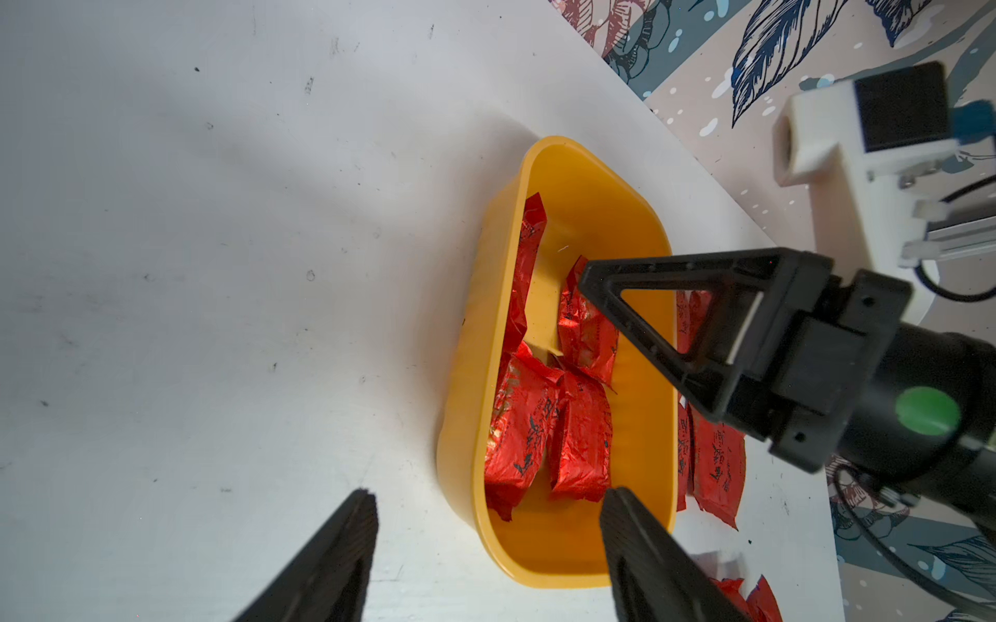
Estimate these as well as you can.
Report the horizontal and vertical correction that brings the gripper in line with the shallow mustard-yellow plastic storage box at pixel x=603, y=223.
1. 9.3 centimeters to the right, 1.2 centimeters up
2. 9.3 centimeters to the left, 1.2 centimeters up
1

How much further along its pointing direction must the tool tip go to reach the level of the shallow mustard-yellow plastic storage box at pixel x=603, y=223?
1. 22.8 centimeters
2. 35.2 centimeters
1

